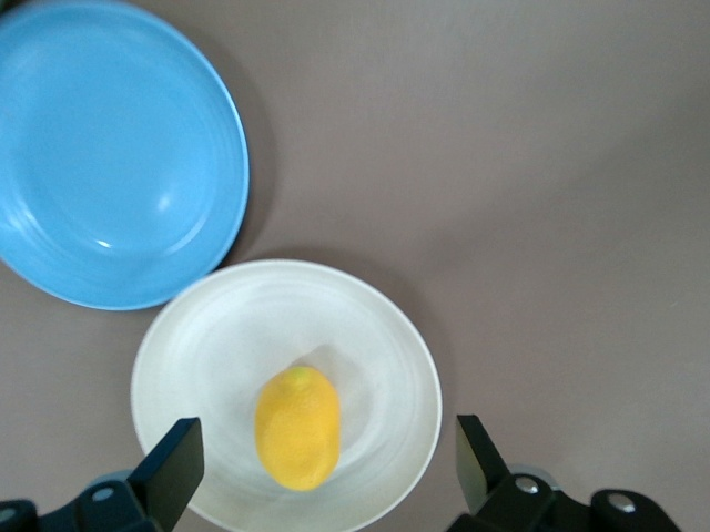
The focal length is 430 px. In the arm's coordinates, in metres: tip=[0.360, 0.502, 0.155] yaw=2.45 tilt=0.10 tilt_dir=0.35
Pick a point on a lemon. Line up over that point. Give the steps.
Lemon: pixel (296, 420)
Where the gripper would land: (350, 311)
Error right in the picture ≈ -0.033 m
Error up in the picture ≈ -0.059 m
Picture right, in the arm's axes = (cos(yaw), sin(yaw)) = (cos(2.45), sin(2.45)) = (-0.770, 0.638)
Picture up, in the arm's axes = (-sin(yaw), cos(yaw)) = (-0.638, -0.770)
Move = error right × picture right + error up × picture up = -0.033 × (-0.770, 0.638) + (-0.059) × (-0.638, -0.770) = (0.063, 0.024) m
Target = tip + move = (0.360, 0.502) + (0.063, 0.024) = (0.423, 0.526) m
Length of the move = √(0.063² + 0.024²) = 0.067 m
Already lined up (within 0.02 m)? 0.067 ≥ 0.02, so no
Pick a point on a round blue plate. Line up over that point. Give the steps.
Round blue plate: pixel (124, 160)
Where the gripper would land: (350, 311)
Error right in the picture ≈ -0.158 m
Error up in the picture ≈ 0.107 m
Picture right, in the arm's axes = (cos(yaw), sin(yaw)) = (cos(2.45), sin(2.45)) = (-0.770, 0.638)
Picture up, in the arm's axes = (-sin(yaw), cos(yaw)) = (-0.638, -0.770)
Move = error right × picture right + error up × picture up = -0.158 × (-0.770, 0.638) + 0.107 × (-0.638, -0.770) = (0.053, -0.183) m
Target = tip + move = (0.360, 0.502) + (0.053, -0.183) = (0.413, 0.319) m
Length of the move = √(0.053² + (-0.183)²) = 0.191 m
Already lined up (within 0.02 m)? 0.191 ≥ 0.02, so no
